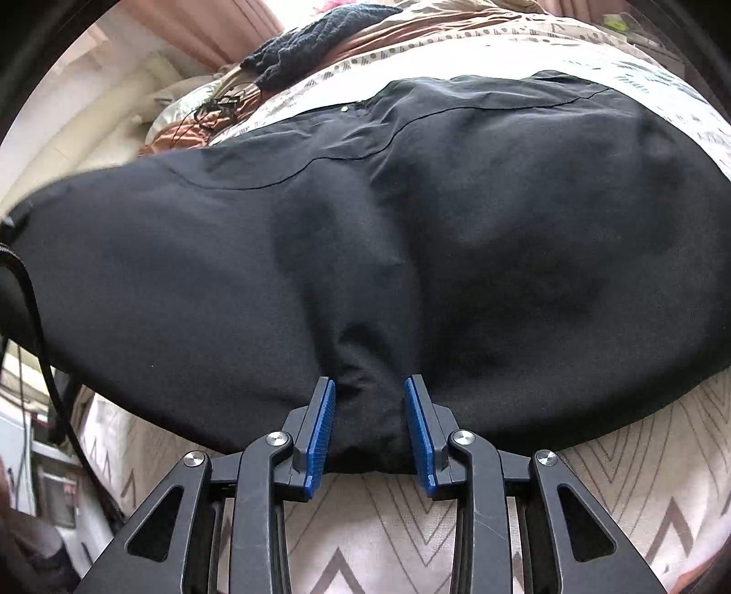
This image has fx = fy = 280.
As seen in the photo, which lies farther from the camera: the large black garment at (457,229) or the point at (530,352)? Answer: the large black garment at (457,229)
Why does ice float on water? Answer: Ice is less dense than liquid water because water expands as it freezes.
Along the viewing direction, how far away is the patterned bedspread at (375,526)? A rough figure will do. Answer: 10 cm
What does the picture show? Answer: A gripper with blue-padded fingers is at the edge of a black garment spread out on a patterned bed.
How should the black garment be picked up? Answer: Pinch a fold of the fabric at its near edge and lift slowly so it doesn't slip or snag.
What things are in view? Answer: Black garment, patterned bedspread, gripper jaws, rumpled fabrics, cables, curtains
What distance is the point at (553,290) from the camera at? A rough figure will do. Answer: 11 cm
